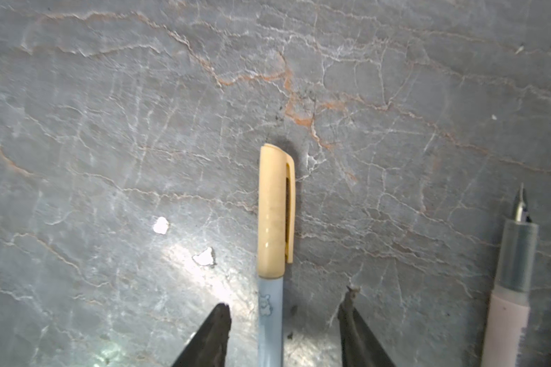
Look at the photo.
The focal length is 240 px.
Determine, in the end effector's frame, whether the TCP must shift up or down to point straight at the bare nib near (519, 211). Up.
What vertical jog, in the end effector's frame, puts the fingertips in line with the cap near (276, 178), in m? Up: 0.038 m.
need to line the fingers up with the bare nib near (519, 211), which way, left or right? Right.
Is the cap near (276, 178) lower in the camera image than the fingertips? No.
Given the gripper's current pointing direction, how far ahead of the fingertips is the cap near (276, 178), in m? 0.039 m.
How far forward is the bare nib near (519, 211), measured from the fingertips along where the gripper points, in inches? 1.0 in.
